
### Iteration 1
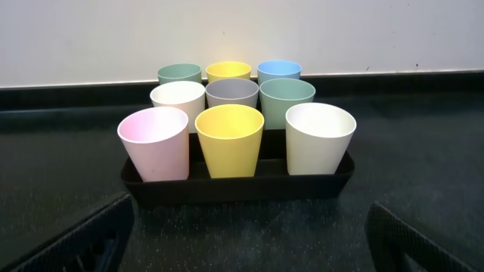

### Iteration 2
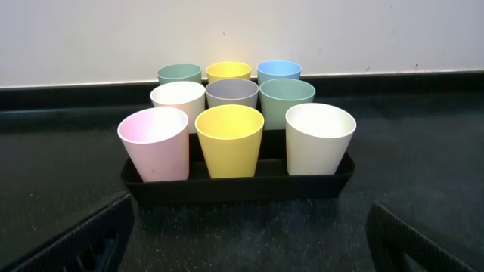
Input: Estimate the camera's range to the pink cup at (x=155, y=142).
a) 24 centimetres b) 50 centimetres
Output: a) 24 centimetres
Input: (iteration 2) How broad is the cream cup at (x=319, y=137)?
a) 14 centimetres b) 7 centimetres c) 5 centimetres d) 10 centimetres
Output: b) 7 centimetres
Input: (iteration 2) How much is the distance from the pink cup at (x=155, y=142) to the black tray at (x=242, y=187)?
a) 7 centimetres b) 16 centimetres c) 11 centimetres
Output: c) 11 centimetres
